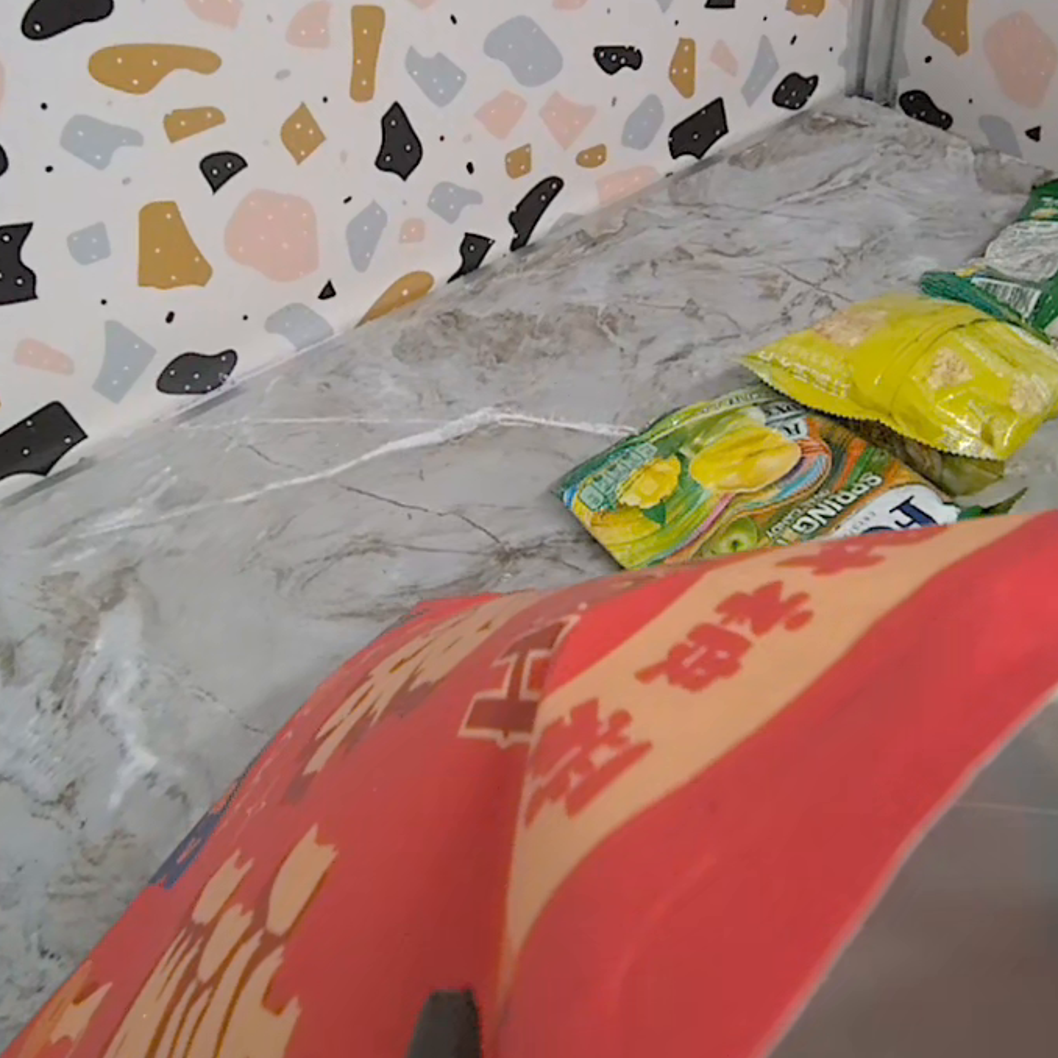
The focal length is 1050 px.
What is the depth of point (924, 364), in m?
0.474
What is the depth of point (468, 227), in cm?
68.5
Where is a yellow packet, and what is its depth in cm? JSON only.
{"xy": [923, 365], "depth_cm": 47.4}
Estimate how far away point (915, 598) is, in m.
0.104
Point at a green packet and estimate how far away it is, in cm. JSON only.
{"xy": [746, 470], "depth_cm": 46.8}
